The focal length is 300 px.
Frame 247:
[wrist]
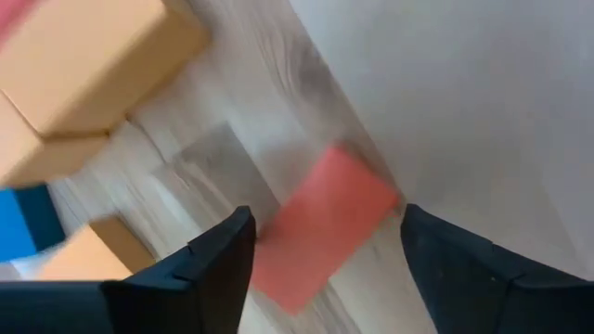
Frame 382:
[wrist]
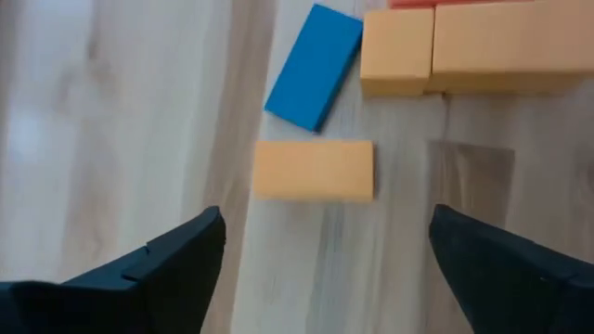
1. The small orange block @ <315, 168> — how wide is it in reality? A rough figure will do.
About 3cm.
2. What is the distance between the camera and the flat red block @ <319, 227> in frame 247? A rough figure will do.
About 11cm.
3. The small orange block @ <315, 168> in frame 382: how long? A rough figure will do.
About 6cm.
